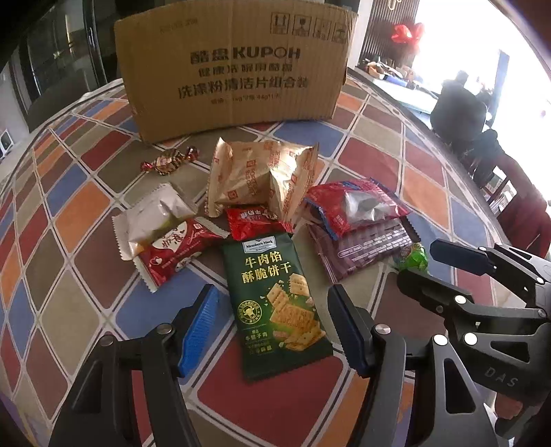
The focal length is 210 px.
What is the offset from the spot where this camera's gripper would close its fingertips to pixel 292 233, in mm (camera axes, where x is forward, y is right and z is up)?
(15, 13, 35)

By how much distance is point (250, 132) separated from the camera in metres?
0.213

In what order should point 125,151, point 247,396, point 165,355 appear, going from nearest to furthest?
point 165,355
point 247,396
point 125,151

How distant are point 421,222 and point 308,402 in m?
0.181

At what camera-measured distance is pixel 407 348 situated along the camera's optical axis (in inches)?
2.45

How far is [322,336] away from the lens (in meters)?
0.109

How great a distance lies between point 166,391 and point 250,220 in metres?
0.111

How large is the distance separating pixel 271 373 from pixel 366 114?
1.153 ft

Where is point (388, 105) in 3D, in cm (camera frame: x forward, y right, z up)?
(31.5, 22.9, 25.3)

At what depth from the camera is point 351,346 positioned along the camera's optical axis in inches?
2.93

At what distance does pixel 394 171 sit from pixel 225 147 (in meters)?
0.181

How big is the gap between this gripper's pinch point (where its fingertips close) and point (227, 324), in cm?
3.6

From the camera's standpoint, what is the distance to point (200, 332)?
0.274 feet

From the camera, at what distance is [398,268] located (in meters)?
0.139

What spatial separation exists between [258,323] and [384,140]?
26.9 cm

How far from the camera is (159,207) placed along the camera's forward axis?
0.125m

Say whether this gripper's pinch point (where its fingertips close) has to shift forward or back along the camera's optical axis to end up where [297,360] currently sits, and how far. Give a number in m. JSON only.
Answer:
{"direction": "back", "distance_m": 0.027}

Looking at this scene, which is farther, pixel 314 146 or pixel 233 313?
pixel 314 146

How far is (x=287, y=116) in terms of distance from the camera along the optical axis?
216 millimetres

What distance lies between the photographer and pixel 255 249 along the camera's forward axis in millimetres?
129

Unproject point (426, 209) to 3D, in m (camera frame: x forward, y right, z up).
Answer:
(0.179, 0.161, 0.025)

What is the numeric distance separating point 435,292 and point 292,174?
0.117 m

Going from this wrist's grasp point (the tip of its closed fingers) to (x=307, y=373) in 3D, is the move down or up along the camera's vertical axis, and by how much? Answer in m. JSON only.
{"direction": "down", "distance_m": 0.047}

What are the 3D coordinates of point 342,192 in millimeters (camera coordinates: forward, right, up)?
(152, 52, 32)

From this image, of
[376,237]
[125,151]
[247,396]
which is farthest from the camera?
[125,151]
